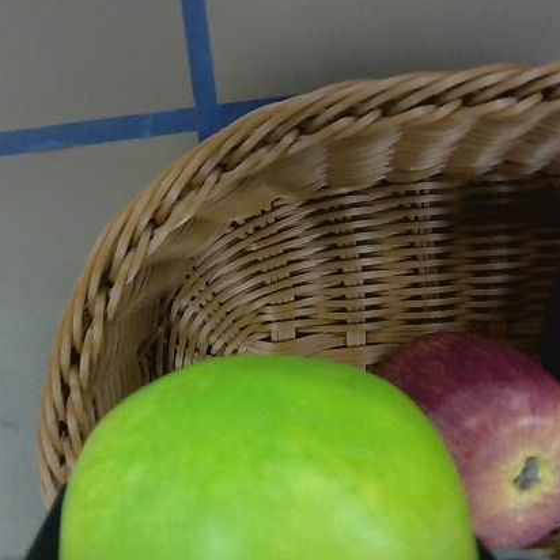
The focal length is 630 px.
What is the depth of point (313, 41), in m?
0.264
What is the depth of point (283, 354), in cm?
27.4
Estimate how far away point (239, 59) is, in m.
0.263
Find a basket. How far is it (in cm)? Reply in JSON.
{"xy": [360, 216], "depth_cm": 26.9}
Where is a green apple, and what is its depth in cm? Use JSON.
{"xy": [249, 480], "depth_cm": 10.9}
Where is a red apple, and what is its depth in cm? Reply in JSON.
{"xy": [511, 426], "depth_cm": 21.8}
